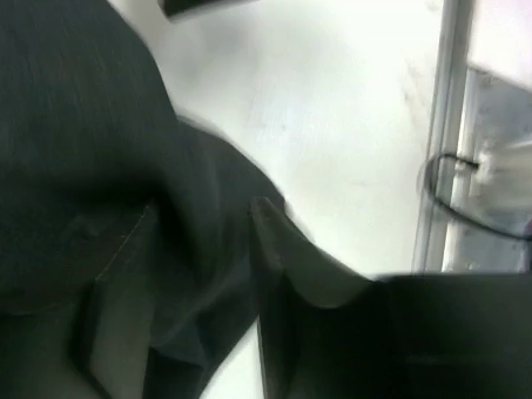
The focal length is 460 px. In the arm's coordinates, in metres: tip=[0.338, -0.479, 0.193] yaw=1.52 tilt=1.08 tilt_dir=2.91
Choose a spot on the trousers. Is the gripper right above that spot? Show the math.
Trousers: at (20, 139)
Where the gripper would land: (197, 206)
Offset right in the picture ≈ -0.058 m
Offset up in the picture ≈ 0.022 m
Picture right, in the arm's axes = (cos(yaw), sin(yaw)) = (cos(1.52), sin(1.52)) = (0.051, 0.999)
Picture up, in the arm's axes = (-sin(yaw), cos(yaw)) = (-0.999, 0.051)
Move = offset right × picture right + offset up × picture up = -0.058 × (0.051, 0.999) + 0.022 × (-0.999, 0.051) = (-0.025, -0.057) m
Target = tip + move = (0.338, -0.479) + (-0.025, -0.057) = (0.313, -0.536) m
Distance to move = √((-0.025)² + (-0.057)²) = 0.062 m
Lined up (within 0.02 m)? 0.062 ≥ 0.02, so no
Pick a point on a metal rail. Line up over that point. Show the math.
Metal rail: at (442, 103)
Where the gripper would land: (197, 206)
Offset right in the picture ≈ 0.291 m
Offset up in the picture ≈ 0.109 m
Picture right, in the arm's axes = (cos(yaw), sin(yaw)) = (cos(1.52), sin(1.52)) = (0.051, 0.999)
Picture up, in the arm's axes = (-sin(yaw), cos(yaw)) = (-0.999, 0.051)
Move = offset right × picture right + offset up × picture up = 0.291 × (0.051, 0.999) + 0.109 × (-0.999, 0.051) = (-0.094, 0.296) m
Target = tip + move = (0.338, -0.479) + (-0.094, 0.296) = (0.244, -0.183) m
Distance to move = √((-0.094)² + 0.296²) = 0.311 m
Already lined up (within 0.02 m)? 0.311 ≥ 0.02, so no
